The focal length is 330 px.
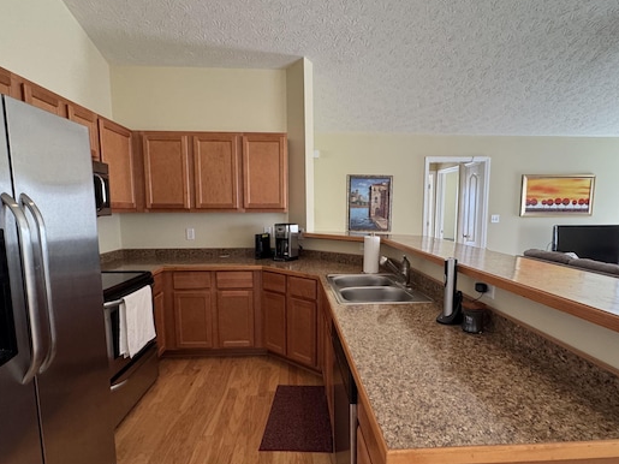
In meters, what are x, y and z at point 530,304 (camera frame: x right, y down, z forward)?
(0.77, 0.25, 1.12)

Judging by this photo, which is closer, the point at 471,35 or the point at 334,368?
the point at 334,368

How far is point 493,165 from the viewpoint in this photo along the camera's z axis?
505 centimetres

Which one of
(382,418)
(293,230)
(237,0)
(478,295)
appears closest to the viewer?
(382,418)

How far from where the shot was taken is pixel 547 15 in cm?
284

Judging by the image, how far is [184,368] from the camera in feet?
9.50

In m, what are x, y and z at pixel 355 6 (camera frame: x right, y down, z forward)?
(0.36, -1.73, 2.68)

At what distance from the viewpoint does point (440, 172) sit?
540 cm

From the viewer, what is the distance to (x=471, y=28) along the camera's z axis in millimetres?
2959

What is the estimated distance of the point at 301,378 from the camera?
2.69 meters

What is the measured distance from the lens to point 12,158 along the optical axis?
1140mm

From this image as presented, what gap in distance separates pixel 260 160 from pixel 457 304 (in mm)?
2419

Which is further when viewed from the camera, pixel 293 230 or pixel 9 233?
pixel 293 230

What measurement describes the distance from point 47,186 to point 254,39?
7.75 feet

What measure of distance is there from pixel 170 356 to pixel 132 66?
2843 mm

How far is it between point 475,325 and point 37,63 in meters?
3.17

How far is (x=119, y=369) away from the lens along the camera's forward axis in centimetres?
207

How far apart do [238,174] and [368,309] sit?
2.14 meters

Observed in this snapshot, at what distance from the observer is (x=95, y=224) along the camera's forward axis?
157 centimetres

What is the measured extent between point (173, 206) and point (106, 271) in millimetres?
908

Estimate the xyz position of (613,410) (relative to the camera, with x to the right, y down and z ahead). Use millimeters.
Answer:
(737, 434, 764)

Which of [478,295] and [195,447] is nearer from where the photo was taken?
[478,295]

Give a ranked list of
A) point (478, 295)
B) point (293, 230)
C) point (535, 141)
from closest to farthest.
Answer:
point (478, 295) → point (293, 230) → point (535, 141)
